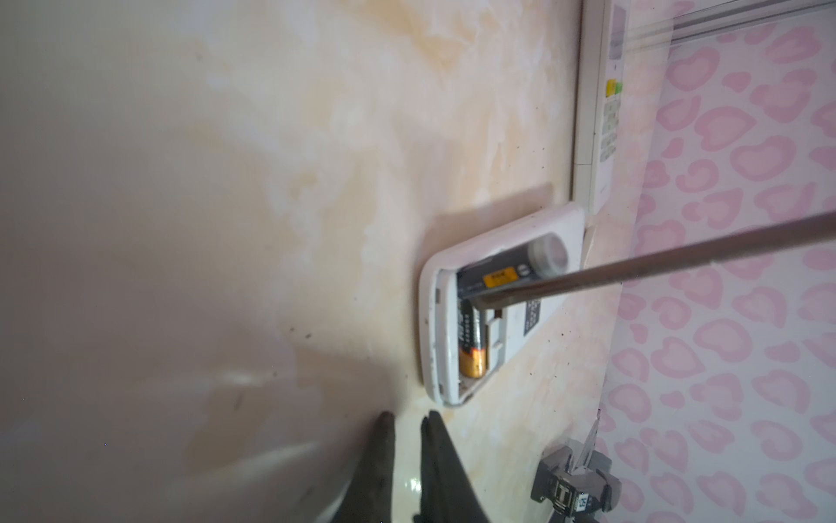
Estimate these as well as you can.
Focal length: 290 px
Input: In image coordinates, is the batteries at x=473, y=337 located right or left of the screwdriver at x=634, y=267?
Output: Left.
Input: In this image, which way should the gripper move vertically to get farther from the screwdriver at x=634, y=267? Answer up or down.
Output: Down.
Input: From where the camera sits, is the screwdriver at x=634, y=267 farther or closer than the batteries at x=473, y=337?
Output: Closer.
